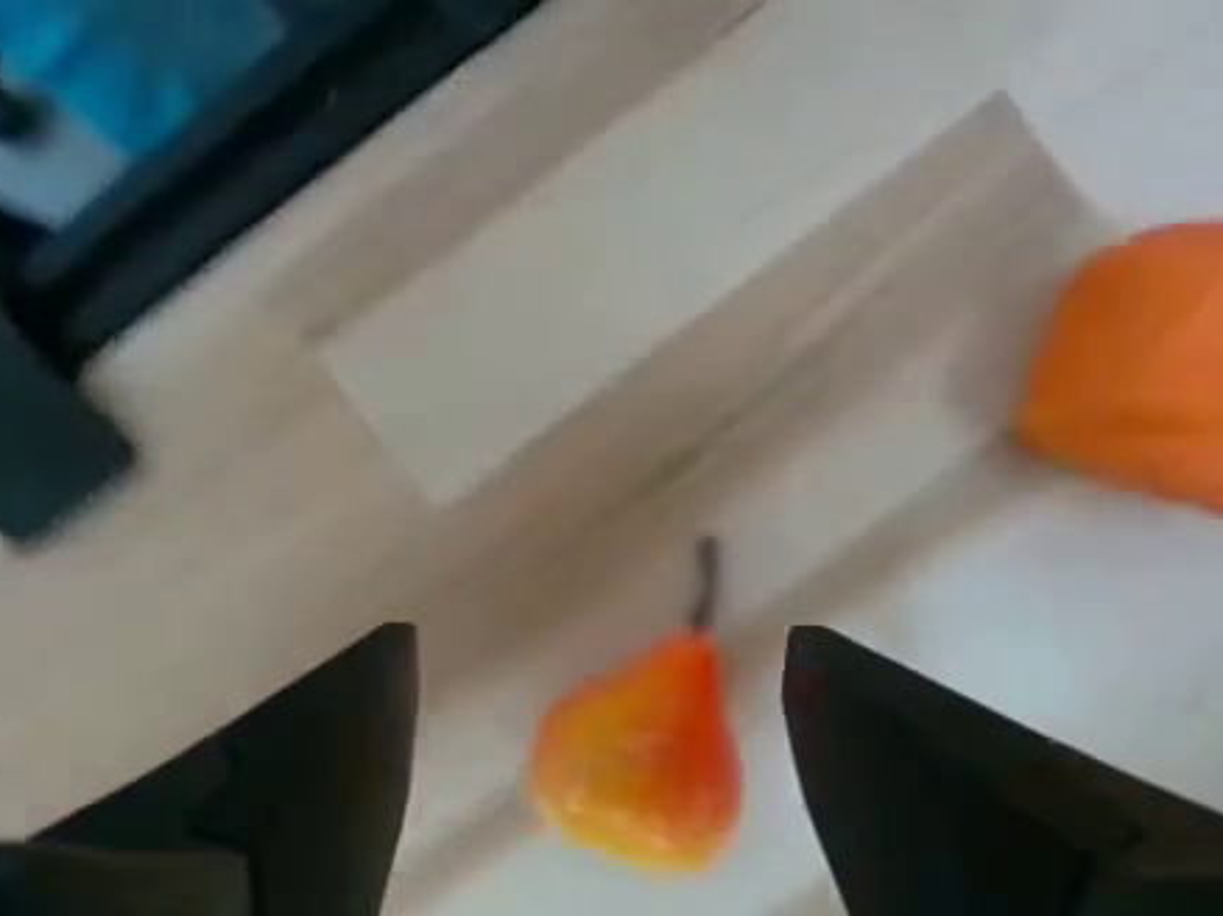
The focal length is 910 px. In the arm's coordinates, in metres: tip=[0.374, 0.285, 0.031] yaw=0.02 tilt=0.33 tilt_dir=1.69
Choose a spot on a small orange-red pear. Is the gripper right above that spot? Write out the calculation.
Small orange-red pear: at (640, 747)
Spot straight below the gripper: (593, 620)
Offset right in the image ≈ 0.007 m
Offset up in the image ≈ -0.015 m
Image right, in the arm's axes = (cos(yaw), sin(yaw)) = (cos(0.02), sin(0.02)) = (1.000, 0.020)
Image up, in the arm's axes = (-sin(yaw), cos(yaw)) = (-0.020, 1.000)
Move = offset right × image right + offset up × image up = 0.007 × (1.000, 0.020) + (-0.015) × (-0.020, 1.000) = (0.007, -0.015) m
New position = tip + move = (0.374, 0.285) + (0.007, -0.015) = (0.381, 0.270) m
Distance to move = √(0.007² + (-0.015)²) = 0.017 m
Lined up (within 0.02 m)? 0.017 < 0.02, so yes
